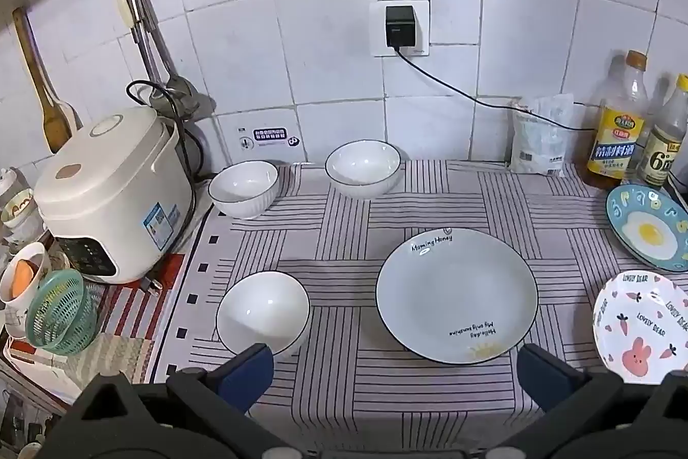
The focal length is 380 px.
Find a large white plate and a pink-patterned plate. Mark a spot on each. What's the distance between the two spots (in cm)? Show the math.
Large white plate: at (456, 294), depth ≈ 48.4 cm
Pink-patterned plate: at (648, 324), depth ≈ 42.8 cm
Gap in the image plane ≈ 27.0 cm
Depth gap = 48.4 - 42.8 = 5.6 cm
Total distance = √(gap in the image plane² + depth gap²) = √(27.0² + 5.6²) = 27.6 cm
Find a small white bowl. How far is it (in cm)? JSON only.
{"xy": [234, 190], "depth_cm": 59.4}
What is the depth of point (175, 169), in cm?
53.0
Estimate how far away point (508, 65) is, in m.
0.524
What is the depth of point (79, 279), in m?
0.435
